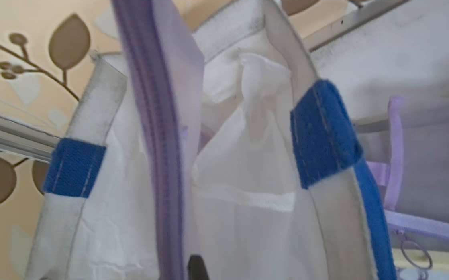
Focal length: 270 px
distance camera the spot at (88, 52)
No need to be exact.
roughly 0.30 m
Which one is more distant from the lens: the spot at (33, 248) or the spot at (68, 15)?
the spot at (68, 15)
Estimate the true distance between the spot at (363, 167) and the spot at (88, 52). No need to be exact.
roughly 0.31 m
